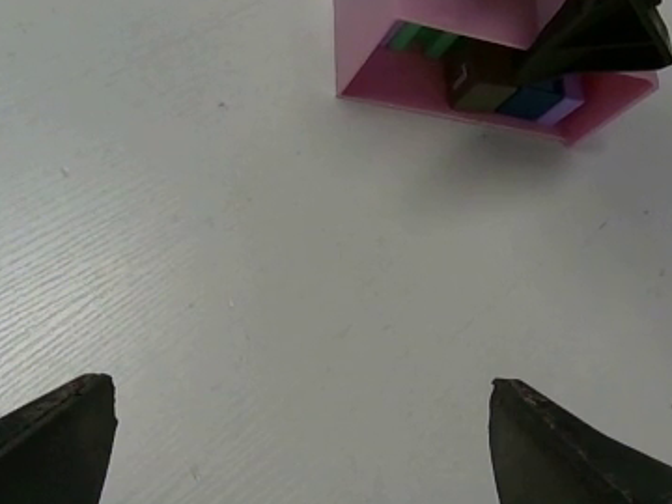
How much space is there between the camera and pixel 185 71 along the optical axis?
0.387 m

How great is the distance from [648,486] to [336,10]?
15.14 inches

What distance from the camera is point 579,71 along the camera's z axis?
38.9 centimetres

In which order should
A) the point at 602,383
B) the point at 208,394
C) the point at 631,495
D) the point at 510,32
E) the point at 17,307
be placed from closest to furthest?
1. the point at 631,495
2. the point at 17,307
3. the point at 208,394
4. the point at 510,32
5. the point at 602,383

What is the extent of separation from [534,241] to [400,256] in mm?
95

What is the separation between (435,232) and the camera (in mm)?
418

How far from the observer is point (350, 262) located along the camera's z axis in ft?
1.277

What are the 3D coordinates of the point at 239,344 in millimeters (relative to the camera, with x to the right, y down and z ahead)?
(-46, 45, 350)

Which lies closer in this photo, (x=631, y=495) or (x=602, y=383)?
(x=631, y=495)

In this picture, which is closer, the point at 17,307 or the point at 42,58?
the point at 17,307

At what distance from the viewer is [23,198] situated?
33.2 centimetres

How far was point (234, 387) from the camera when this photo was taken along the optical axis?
1.122 ft

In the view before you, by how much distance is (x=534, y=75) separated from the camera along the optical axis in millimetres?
398

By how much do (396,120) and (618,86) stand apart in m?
0.131

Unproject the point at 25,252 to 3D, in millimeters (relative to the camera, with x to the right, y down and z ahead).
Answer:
(-138, 1, 324)

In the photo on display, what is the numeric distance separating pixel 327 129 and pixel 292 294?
0.325ft

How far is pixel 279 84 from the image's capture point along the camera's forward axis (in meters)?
0.408

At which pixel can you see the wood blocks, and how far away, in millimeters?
(490, 90), 432 millimeters
